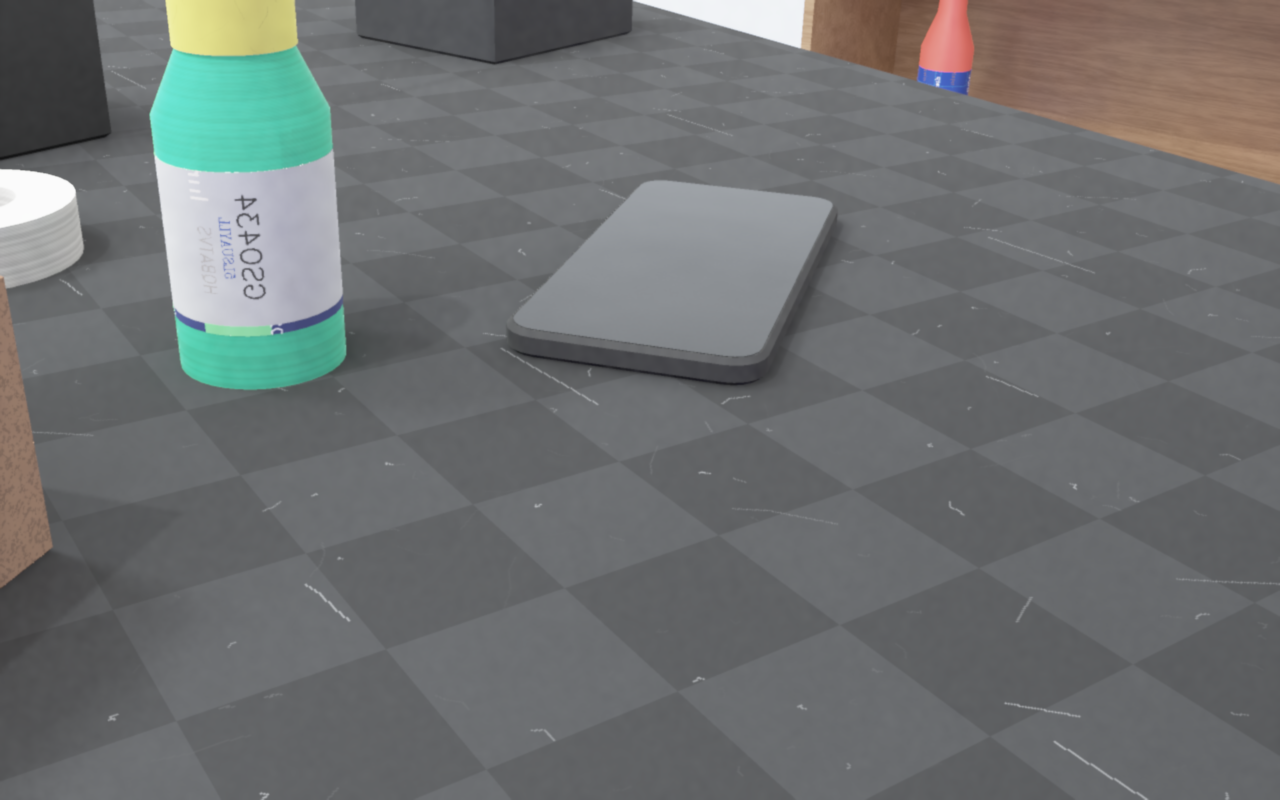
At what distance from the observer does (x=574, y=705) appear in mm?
242

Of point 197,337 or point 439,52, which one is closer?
point 197,337

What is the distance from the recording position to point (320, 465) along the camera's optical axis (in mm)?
317

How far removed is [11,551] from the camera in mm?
268

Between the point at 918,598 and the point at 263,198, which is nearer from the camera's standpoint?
the point at 918,598

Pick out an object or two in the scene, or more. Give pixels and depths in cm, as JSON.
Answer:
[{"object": "phone", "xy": [681, 284], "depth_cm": 40.9}]

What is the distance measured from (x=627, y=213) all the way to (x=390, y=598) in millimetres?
229

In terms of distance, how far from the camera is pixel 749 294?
15.86 inches

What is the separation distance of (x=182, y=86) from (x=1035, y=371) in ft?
0.774

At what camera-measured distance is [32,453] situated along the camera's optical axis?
0.887 feet

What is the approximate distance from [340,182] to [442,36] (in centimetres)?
23.6

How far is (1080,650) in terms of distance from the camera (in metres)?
0.261

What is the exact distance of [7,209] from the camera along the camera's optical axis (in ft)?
1.369

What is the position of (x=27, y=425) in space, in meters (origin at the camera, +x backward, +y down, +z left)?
(-0.268, 0.005, 0.120)

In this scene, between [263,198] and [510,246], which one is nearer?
[263,198]

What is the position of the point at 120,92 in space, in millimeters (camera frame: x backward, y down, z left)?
(-633, -143, 242)

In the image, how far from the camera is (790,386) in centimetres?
36.5
